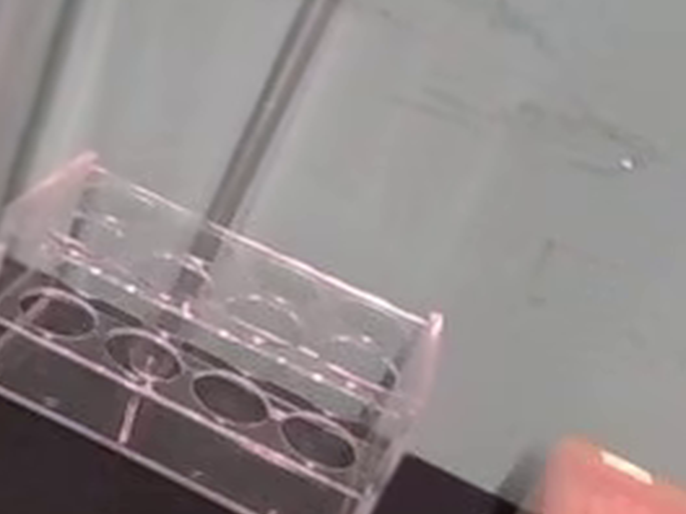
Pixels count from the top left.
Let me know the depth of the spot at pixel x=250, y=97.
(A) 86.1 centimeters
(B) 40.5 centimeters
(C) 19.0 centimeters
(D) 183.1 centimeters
(B)
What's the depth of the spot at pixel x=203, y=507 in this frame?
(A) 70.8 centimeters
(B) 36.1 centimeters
(B)
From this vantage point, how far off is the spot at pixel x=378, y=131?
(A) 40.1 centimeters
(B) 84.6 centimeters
(A)
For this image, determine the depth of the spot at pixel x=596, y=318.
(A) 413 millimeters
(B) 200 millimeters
(A)
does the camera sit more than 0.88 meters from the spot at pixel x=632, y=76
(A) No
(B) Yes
(A)
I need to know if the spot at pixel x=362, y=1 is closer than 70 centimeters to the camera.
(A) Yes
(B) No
(A)
